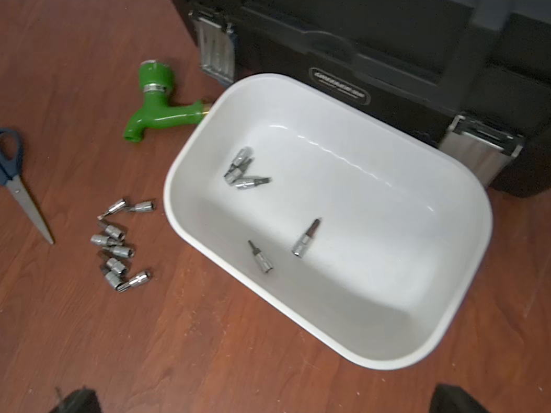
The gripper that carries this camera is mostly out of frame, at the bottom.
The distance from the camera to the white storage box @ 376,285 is 314 mm.
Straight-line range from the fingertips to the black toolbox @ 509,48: 223 mm.
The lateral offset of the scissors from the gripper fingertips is 304 mm left.
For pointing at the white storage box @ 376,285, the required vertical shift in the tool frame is down.
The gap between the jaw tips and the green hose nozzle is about 339 mm.
